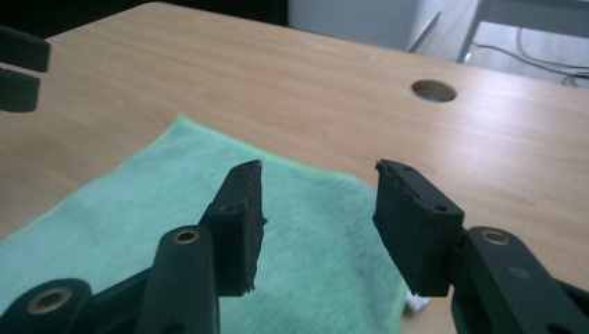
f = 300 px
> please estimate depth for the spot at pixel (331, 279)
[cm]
18.9 cm
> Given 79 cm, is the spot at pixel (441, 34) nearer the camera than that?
nope
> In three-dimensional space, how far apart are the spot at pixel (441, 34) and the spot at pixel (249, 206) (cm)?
225.8 cm
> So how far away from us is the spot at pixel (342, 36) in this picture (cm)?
169.5 cm
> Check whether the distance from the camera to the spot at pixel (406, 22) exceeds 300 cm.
nope
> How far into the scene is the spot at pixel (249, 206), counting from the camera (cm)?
8.0 cm
